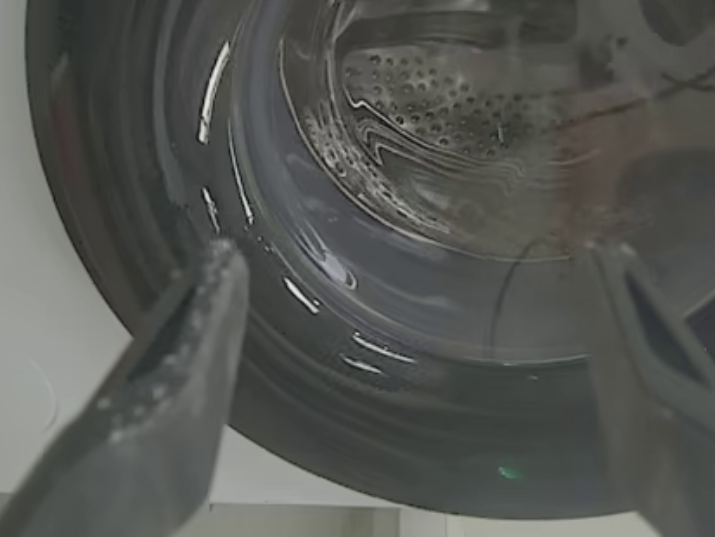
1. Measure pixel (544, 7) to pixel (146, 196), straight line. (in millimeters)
242mm.
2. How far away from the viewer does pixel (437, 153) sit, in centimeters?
51.7cm.
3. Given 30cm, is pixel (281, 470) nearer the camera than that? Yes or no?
No.
